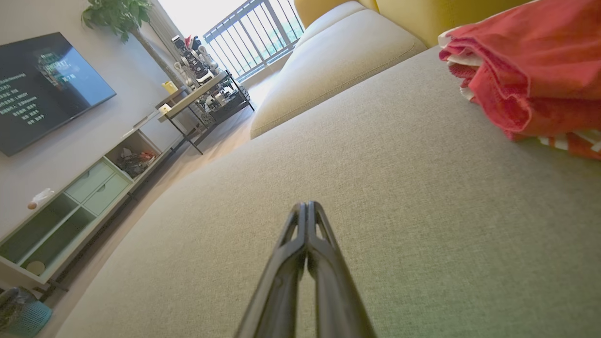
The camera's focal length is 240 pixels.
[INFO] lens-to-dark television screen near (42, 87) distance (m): 2.086
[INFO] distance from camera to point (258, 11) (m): 3.689
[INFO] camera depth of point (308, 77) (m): 0.777
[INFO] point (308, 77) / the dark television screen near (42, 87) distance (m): 2.685
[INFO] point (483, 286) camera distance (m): 0.132
